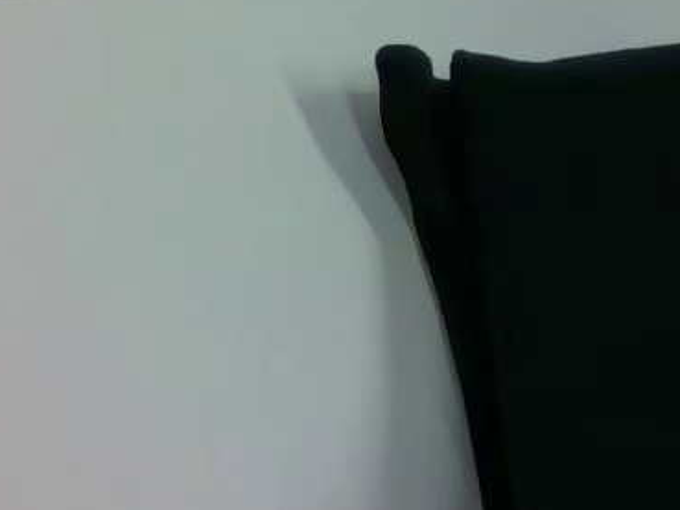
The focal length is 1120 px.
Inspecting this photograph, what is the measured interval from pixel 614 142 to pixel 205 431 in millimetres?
137

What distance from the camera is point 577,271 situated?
0.926 ft

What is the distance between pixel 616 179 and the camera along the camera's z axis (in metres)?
0.300

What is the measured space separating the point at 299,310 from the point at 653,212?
97 mm

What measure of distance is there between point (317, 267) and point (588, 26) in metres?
0.134

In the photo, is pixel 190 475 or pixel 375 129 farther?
pixel 375 129

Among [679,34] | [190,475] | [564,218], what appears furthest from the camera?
[679,34]

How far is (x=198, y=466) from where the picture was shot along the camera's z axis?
24.7 centimetres

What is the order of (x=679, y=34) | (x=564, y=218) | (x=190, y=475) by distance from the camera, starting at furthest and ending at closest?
(x=679, y=34), (x=564, y=218), (x=190, y=475)

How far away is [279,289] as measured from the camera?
27.7 centimetres

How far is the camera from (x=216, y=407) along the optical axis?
0.256m

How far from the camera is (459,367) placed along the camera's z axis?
0.272 meters

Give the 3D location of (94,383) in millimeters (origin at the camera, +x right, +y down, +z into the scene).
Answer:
(-55, 29, 253)

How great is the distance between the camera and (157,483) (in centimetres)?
24.3

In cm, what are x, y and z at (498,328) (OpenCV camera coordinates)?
(3.7, 1.7, 27.0)

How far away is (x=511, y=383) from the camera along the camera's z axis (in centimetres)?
26.3

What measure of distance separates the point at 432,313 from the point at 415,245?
0.067 feet

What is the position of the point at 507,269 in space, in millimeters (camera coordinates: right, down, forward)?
(41, 4, 279)

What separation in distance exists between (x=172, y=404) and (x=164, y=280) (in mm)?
33

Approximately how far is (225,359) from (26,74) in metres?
0.100

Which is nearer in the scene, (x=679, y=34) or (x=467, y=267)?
(x=467, y=267)

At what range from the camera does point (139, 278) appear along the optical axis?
0.271 m

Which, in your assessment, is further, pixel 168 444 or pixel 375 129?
pixel 375 129
